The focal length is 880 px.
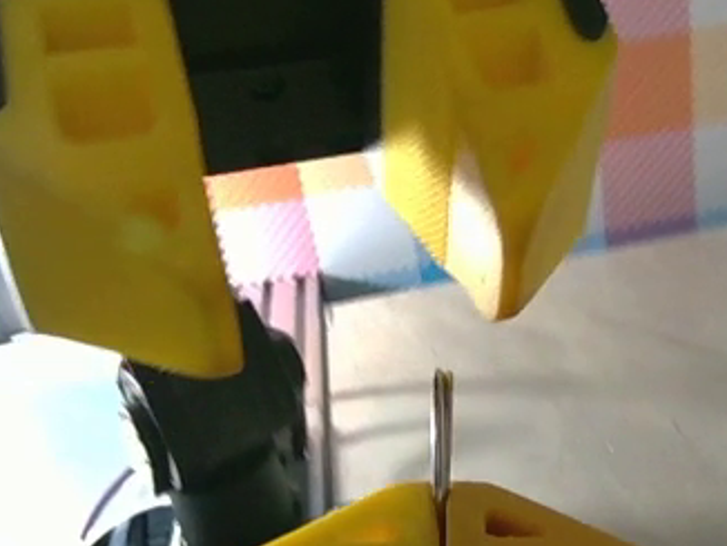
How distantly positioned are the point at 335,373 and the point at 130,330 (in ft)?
1.825

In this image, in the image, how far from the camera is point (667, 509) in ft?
1.565

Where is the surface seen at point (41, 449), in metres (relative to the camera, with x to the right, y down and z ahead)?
(-0.224, 0.122, 0.640)

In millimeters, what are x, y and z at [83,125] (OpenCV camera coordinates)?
(-32, -17, 103)

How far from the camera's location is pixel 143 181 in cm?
9.6

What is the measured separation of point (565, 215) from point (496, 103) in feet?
0.054

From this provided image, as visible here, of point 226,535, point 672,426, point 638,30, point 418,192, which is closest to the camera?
point 418,192

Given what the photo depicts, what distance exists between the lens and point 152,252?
9.3 centimetres

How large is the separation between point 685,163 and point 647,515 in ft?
1.306

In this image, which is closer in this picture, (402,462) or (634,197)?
(402,462)

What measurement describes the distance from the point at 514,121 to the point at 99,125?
0.049 m

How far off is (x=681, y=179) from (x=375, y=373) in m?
0.348

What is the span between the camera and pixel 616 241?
31.57 inches

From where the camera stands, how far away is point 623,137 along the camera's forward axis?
0.753 meters

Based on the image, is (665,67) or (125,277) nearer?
(125,277)

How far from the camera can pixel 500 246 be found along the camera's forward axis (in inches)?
4.12

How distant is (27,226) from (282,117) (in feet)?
0.242

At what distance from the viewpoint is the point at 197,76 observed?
15.7cm

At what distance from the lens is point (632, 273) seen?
27.49 inches

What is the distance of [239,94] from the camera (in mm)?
160

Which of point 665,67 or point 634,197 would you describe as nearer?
point 665,67

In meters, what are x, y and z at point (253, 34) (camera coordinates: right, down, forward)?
(-0.020, -0.042, 0.155)

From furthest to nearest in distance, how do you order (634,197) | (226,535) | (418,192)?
(634,197)
(226,535)
(418,192)
